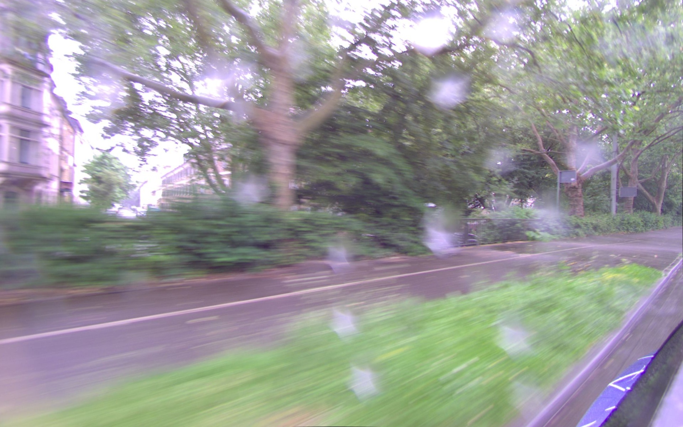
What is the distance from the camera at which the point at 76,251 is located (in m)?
4.98

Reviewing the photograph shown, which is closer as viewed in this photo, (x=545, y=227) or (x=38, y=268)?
(x=38, y=268)

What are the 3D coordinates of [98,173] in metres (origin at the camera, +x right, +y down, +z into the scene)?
(-26.03, -3.75, 38.44)

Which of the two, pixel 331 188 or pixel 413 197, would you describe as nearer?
pixel 413 197

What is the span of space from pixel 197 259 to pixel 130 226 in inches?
50.5

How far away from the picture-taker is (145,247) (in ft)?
19.0

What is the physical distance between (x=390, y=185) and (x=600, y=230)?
1962 centimetres

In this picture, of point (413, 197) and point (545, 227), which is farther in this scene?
point (545, 227)

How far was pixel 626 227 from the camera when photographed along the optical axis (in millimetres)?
25697

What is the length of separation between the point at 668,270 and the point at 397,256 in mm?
6294

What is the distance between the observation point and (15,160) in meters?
23.2

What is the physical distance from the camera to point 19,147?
2463cm

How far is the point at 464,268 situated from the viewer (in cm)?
780

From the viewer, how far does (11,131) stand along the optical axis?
79.7ft

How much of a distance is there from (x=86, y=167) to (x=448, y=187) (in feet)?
166

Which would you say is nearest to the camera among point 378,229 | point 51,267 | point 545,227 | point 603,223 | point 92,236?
point 51,267

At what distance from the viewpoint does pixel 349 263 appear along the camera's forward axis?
781cm

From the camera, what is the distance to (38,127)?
24667 mm

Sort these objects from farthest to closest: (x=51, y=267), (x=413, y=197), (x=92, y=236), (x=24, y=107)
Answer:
1. (x=24, y=107)
2. (x=413, y=197)
3. (x=92, y=236)
4. (x=51, y=267)

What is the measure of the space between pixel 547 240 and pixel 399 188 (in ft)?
34.0

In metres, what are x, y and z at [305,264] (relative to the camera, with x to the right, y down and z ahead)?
(-0.64, 1.08, 7.25)

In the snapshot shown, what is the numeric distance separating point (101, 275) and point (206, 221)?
70.1 inches

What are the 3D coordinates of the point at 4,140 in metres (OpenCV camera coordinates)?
(-21.28, -4.28, 22.61)
